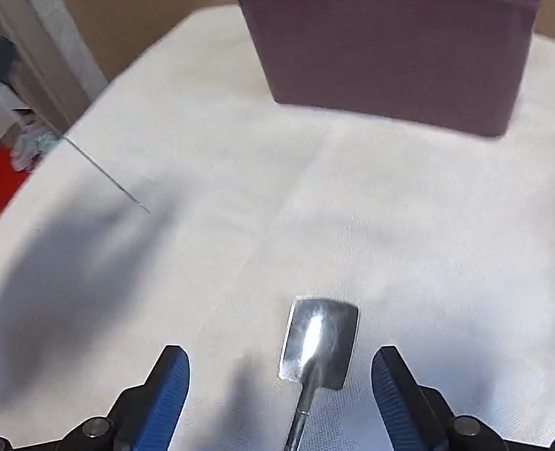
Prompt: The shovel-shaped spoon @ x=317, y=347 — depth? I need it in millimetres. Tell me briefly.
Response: From where the picture was taken, the shovel-shaped spoon @ x=317, y=347 is about 164 mm away.

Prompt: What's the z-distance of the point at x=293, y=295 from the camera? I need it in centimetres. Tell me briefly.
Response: The point at x=293, y=295 is at a depth of 18.7 cm.

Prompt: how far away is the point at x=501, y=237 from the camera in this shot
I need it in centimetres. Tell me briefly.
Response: The range from the camera to the point at x=501, y=237 is 17.5 cm.

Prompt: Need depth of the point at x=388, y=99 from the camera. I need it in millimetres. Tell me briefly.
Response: Looking through the camera, the point at x=388, y=99 is about 230 mm away.

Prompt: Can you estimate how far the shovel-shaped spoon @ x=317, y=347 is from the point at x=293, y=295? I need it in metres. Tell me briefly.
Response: The point at x=293, y=295 and the shovel-shaped spoon @ x=317, y=347 are 0.032 m apart.

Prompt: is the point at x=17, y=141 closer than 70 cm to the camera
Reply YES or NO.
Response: NO

